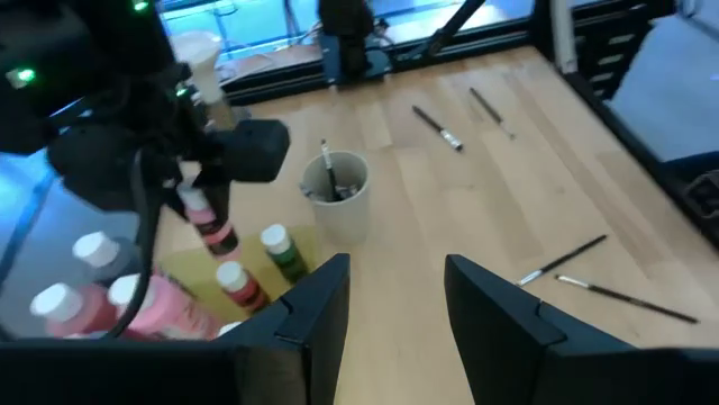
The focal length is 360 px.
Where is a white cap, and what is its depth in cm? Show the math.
Position in the image: (56, 304)
Edges: (36, 296), (81, 308)
Size in the image = √((81 - 36)² + (308 - 296)²) = 47 px
Real size ≈ 4.0 cm
Depth = focal length · real size / size in the image = 360 · 4.0 / 47 = 30.6 cm
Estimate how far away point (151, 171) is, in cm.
23.2
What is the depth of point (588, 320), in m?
0.400
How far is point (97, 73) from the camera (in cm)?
20.9
